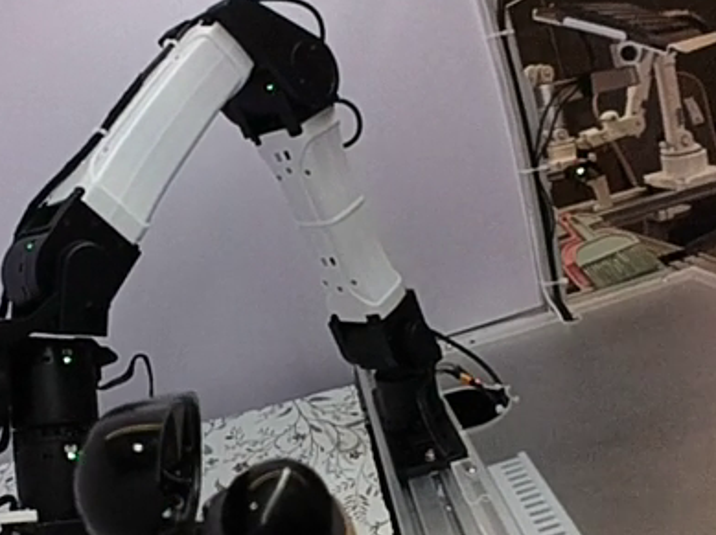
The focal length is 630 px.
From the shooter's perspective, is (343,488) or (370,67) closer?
(343,488)

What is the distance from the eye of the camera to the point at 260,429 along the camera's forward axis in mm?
728

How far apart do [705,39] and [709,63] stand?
3.724 m

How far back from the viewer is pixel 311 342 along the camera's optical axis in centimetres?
84.2

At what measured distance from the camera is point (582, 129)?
123.6cm

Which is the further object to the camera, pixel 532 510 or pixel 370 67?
pixel 370 67

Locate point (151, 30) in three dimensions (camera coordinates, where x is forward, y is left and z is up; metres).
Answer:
(0.734, 0.257, 0.307)

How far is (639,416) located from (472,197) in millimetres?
381

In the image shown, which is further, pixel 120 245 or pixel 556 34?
pixel 556 34

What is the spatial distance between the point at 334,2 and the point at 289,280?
14.44 inches

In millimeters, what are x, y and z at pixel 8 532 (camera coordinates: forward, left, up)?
(295, 194, -152)

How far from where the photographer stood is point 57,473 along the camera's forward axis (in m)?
0.312

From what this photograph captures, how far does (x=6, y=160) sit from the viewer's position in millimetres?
744

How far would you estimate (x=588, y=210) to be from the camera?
4.146 feet

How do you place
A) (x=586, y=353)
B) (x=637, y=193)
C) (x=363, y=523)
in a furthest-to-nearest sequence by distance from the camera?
(x=637, y=193), (x=586, y=353), (x=363, y=523)

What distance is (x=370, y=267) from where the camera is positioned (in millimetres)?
559

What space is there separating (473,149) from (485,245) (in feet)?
0.423

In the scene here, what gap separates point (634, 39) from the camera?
643mm

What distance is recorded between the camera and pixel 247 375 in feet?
2.754

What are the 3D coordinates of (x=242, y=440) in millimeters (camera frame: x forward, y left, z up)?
(712, 134, -205)

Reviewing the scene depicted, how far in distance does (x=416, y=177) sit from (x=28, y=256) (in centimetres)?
56.3

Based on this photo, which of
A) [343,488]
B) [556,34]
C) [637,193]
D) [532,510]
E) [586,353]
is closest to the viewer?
[532,510]

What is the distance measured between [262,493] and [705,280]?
892 millimetres
